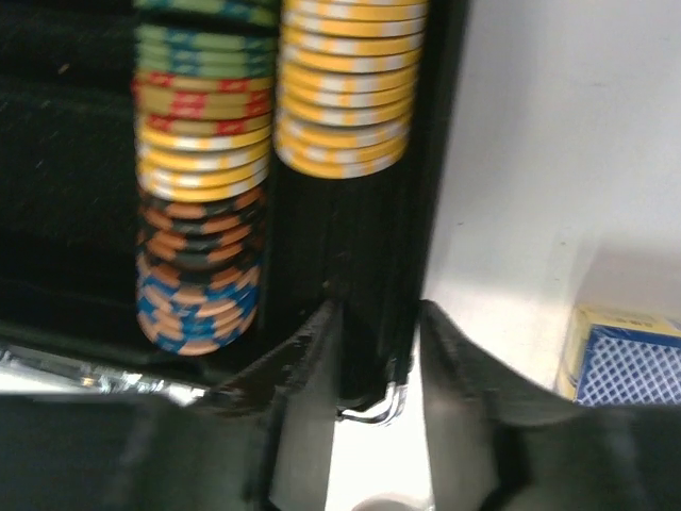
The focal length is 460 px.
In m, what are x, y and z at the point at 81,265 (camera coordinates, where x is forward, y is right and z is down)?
(0.197, -0.105, 0.004)

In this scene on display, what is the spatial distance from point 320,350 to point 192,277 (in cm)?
6.6

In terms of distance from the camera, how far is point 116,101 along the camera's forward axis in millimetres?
163

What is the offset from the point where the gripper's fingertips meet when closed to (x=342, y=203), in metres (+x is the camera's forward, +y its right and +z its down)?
(0.016, -0.012, -0.035)

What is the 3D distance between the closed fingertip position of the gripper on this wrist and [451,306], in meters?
0.04

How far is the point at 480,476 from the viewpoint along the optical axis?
6.4 centimetres

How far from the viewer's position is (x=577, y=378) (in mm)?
147

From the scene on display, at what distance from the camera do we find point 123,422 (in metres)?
0.03

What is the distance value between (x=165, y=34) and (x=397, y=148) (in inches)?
2.72

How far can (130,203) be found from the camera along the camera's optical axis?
18.7 cm

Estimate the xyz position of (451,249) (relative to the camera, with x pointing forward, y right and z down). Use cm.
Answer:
(16.8, 4.2, -0.2)

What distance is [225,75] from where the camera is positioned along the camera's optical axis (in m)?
0.13

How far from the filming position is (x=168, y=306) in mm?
155

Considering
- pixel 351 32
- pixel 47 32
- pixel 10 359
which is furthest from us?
pixel 10 359

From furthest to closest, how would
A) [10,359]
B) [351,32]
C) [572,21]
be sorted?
[10,359] > [572,21] > [351,32]

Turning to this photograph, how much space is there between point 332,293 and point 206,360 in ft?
0.16

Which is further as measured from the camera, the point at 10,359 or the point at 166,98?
the point at 10,359

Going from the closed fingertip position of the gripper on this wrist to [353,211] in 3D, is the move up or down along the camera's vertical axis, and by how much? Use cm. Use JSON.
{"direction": "up", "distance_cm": 3.3}

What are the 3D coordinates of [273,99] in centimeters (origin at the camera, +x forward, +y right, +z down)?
(14.3, -2.0, -4.8)

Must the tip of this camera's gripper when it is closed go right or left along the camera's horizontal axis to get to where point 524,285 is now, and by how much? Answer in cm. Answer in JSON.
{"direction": "right", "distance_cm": 5.5}

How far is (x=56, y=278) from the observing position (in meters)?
0.19

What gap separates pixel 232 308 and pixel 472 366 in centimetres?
9.3

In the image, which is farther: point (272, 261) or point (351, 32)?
point (272, 261)

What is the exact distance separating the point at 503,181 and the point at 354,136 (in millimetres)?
63

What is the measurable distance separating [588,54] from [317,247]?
11.3 cm

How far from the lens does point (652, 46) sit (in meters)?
0.14

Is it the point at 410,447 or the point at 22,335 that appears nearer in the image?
the point at 22,335
